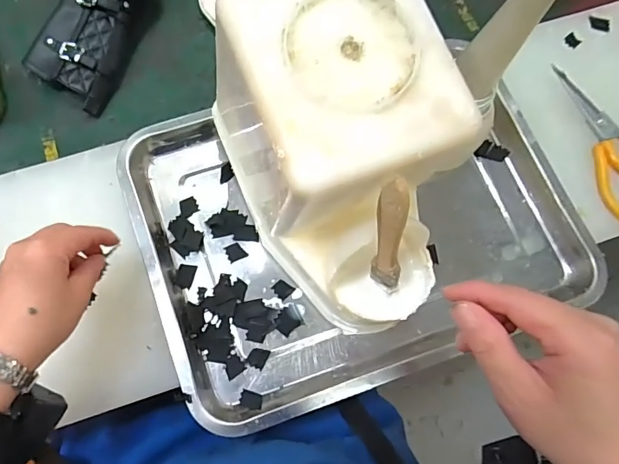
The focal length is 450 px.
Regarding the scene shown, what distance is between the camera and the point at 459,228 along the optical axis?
45.0cm

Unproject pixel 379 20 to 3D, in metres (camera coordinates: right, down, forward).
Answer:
(0.041, -0.132, 0.296)

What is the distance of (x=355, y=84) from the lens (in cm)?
28.2

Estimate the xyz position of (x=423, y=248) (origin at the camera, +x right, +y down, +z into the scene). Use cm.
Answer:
(8.9, 1.5, 37.8)

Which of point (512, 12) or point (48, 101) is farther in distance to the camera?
point (48, 101)

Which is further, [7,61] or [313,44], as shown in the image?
[7,61]

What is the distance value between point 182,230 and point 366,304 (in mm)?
180

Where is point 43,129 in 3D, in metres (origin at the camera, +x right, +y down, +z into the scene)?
(-0.298, -0.114, 0.469)

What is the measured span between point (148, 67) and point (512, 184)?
0.418 m

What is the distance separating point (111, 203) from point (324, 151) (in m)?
0.246

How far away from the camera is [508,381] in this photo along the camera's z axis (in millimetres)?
240

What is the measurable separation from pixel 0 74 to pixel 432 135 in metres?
0.488

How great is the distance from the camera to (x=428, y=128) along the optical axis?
11.13 inches

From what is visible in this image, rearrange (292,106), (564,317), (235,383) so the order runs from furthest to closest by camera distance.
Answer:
(235,383), (292,106), (564,317)

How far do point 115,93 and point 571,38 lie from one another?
1.674 feet

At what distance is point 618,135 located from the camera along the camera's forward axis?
1.638 feet

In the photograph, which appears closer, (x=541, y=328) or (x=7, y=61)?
(x=541, y=328)

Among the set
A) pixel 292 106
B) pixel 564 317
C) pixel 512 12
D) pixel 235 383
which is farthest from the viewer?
pixel 235 383

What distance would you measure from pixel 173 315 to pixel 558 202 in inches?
14.56

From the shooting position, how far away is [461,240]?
0.448 m

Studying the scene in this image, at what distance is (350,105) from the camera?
27.7cm

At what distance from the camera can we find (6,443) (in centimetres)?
25.9

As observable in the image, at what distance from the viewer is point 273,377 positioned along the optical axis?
15.09 inches
